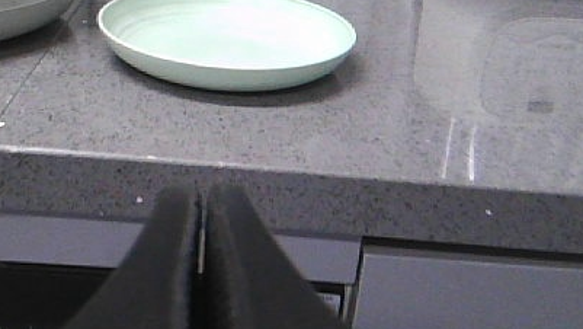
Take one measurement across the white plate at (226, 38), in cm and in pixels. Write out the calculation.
Actual size ≈ 18.8 cm
Opposite edges: (101, 29), (350, 47)
Size in the image = √((350 − 101)² + (47 − 29)²) = 250 px
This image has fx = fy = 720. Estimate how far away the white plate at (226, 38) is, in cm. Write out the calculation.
Distance = focal length × actual size ÷ size in the image = 720 × 18.8 ÷ 250 = 54.1 cm
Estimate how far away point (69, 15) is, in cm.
63.7
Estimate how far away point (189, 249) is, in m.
0.09
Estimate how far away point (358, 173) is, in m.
0.40
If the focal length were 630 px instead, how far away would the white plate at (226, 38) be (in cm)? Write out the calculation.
Distance = focal length × actual size ÷ size in the image = 630 × 18.8 ÷ 250 = 47.4 cm
